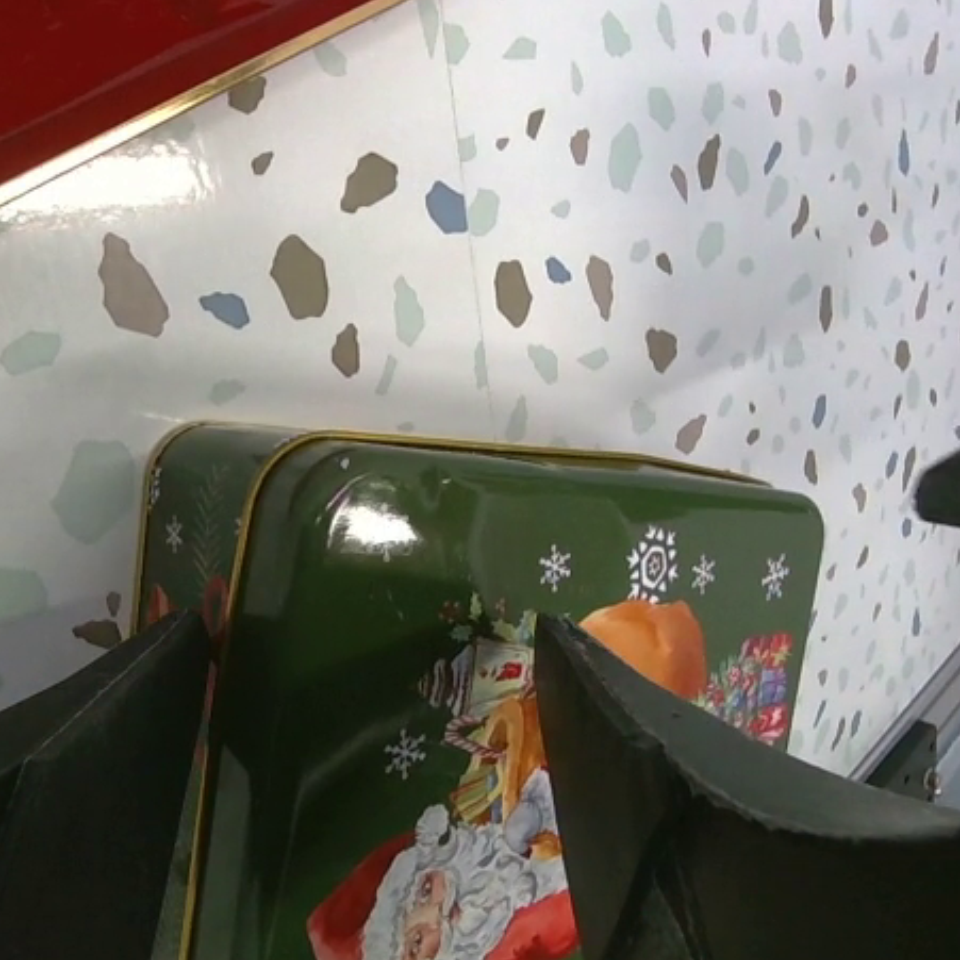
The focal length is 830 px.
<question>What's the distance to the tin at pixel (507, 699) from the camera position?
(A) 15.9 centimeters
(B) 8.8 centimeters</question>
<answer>(A)</answer>
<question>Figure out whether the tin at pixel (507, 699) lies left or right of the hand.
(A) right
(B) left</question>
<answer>(A)</answer>
